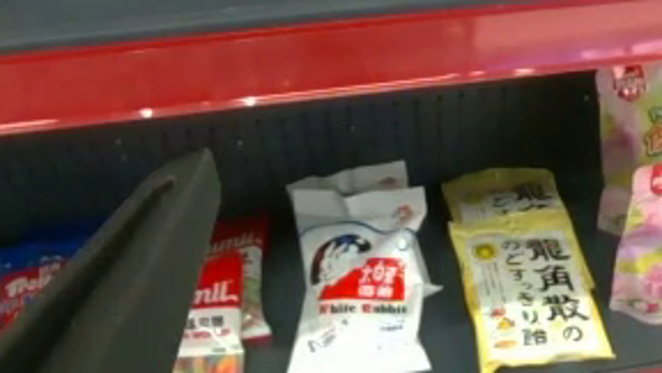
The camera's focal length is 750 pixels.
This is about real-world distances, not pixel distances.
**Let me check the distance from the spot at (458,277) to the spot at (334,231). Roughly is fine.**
0.15 metres

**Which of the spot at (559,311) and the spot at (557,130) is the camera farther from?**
the spot at (557,130)

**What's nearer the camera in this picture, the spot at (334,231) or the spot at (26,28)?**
the spot at (26,28)

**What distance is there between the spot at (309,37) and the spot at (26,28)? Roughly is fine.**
0.15 metres

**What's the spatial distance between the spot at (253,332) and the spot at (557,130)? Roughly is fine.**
0.42 metres

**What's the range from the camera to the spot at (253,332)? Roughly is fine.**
0.78 metres

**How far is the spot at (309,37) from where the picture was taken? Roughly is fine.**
0.41 metres

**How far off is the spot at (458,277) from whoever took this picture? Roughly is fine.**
0.81 metres

